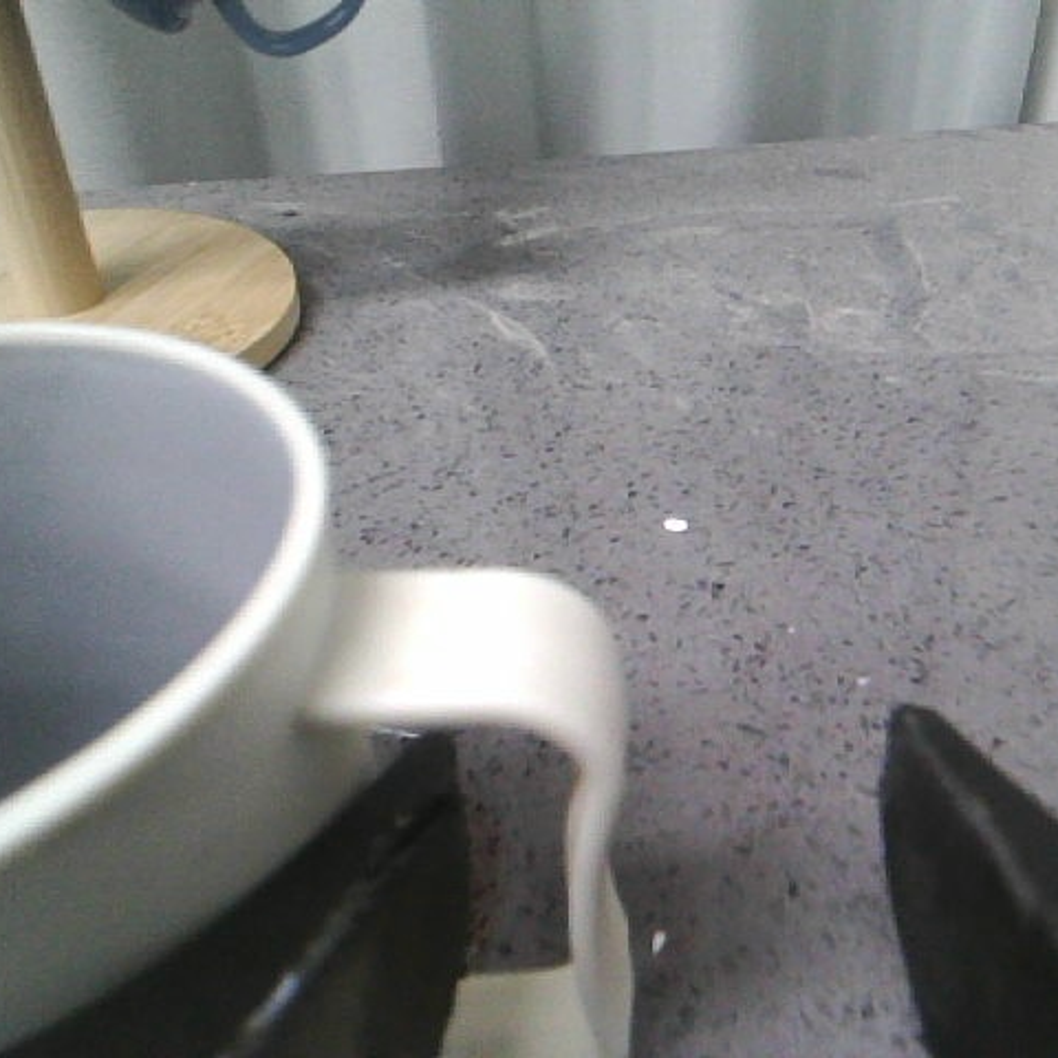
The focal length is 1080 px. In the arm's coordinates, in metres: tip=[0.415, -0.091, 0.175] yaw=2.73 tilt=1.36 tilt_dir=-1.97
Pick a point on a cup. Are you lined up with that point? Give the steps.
Cup: at (254, 673)
Where the gripper would land if lowered vertically: (701, 1036)
Error right in the picture ≈ -0.026 m
Error up in the picture ≈ -0.025 m (measured in the arm's xy plane; from this camera angle, the point appears above the landing spot)
Picture right, in the arm's axes = (cos(yaw), sin(yaw)) = (cos(2.73), sin(2.73)) = (-0.916, 0.400)
Picture up, in the arm's axes = (-sin(yaw), cos(yaw)) = (-0.400, -0.916)
Move = error right × picture right + error up × picture up = -0.026 × (-0.916, 0.400) + (-0.025) × (-0.400, -0.916) = (0.034, 0.013) m
New position = tip + move = (0.415, -0.091) + (0.034, 0.013) = (0.449, -0.078) m
Distance to move = √(0.034² + 0.013²) = 0.036 m
Lined up (within 0.02 m)? 0.036 ≥ 0.02, so no
